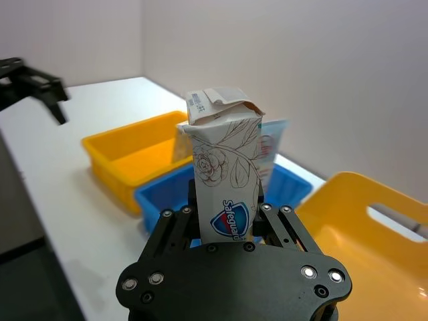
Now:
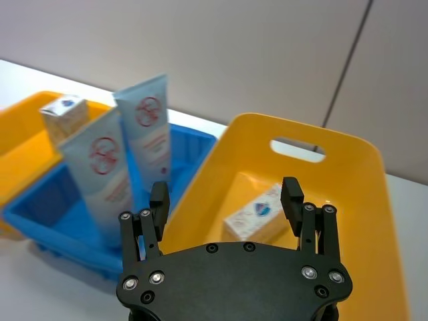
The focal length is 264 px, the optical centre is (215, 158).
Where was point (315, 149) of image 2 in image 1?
[416, 229]
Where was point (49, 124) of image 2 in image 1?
[179, 136]
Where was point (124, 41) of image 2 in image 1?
[252, 85]
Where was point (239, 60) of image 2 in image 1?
[354, 122]
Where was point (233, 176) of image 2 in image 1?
[319, 227]
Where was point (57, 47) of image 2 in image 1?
[197, 79]
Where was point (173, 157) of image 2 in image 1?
[266, 192]
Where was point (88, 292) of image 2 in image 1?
hidden
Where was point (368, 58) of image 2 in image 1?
out of view
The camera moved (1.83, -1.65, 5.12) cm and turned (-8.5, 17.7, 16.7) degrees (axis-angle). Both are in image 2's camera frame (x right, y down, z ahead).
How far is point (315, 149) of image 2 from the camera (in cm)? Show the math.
In image 1: (416, 229)
Lens distortion: small
Without the rotation = (416, 229) rotated by (8.5, -17.7, -16.7) degrees = (312, 141)
Disparity in y = 141 - 149 = -8 px, too small to triangulate
Depth by eye: about 50.8 cm
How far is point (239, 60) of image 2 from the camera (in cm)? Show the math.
In image 1: (354, 122)
Lens distortion: small
Without the rotation = (354, 122) rotated by (8.5, -17.7, -16.7) degrees = (246, 61)
Disparity in x = 246 - 239 = 7 px, too small to triangulate
Depth by eye: about 43.9 cm
